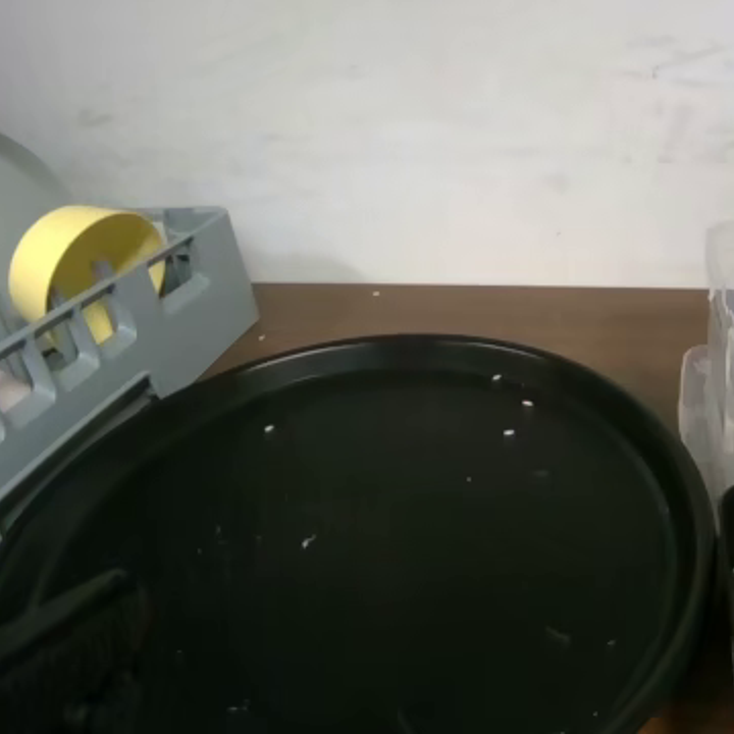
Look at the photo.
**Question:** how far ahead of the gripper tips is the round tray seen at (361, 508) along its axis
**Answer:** 22.8 cm

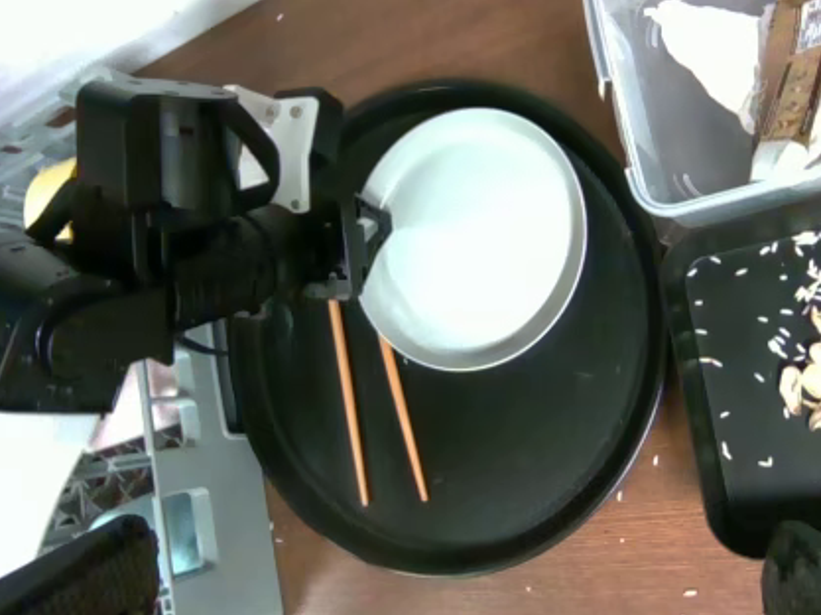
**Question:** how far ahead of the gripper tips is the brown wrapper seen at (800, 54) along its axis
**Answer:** 30.6 cm

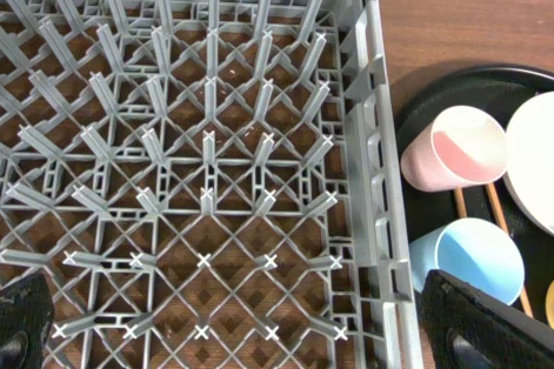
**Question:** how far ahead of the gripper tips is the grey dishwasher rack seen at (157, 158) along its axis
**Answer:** 28.3 cm

